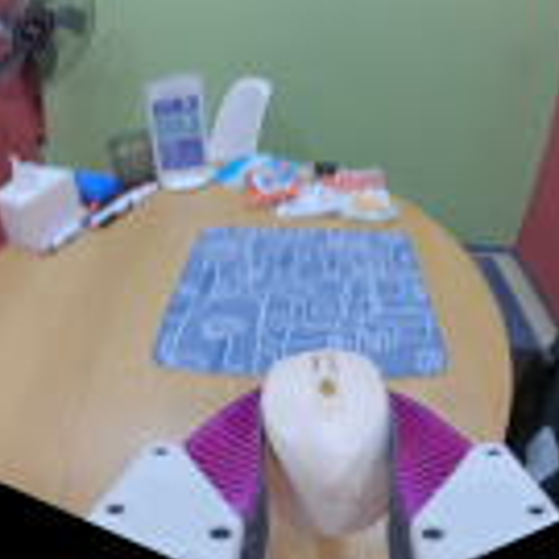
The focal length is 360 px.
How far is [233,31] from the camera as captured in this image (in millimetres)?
1080

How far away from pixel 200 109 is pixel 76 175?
0.972 feet

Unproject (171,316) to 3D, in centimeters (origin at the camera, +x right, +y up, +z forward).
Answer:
(-12.2, -4.2, 39.5)

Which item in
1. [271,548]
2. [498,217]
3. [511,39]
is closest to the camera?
[271,548]

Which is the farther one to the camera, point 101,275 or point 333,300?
point 101,275

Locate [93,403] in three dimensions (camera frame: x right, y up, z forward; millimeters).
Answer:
(-187, -123, 307)

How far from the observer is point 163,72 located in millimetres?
1183

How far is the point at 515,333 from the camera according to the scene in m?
1.268

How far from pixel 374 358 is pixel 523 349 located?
22.32 inches

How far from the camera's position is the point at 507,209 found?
1.486 meters

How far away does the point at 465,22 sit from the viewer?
966mm

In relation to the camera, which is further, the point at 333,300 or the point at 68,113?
the point at 68,113

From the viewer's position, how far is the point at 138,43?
1095mm

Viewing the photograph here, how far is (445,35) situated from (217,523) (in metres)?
1.488

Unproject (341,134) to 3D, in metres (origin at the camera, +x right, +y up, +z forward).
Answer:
(0.236, 0.571, 1.336)

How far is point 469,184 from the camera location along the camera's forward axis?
56.17 inches

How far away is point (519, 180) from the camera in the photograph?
137.9 cm

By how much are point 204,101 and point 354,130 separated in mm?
599

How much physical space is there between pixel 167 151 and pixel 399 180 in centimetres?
112.3

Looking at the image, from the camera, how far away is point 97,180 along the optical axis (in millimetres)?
604

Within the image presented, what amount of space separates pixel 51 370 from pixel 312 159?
4.233ft

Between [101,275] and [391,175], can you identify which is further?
[391,175]

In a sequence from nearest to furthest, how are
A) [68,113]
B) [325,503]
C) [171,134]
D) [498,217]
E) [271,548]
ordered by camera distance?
[325,503]
[271,548]
[171,134]
[68,113]
[498,217]
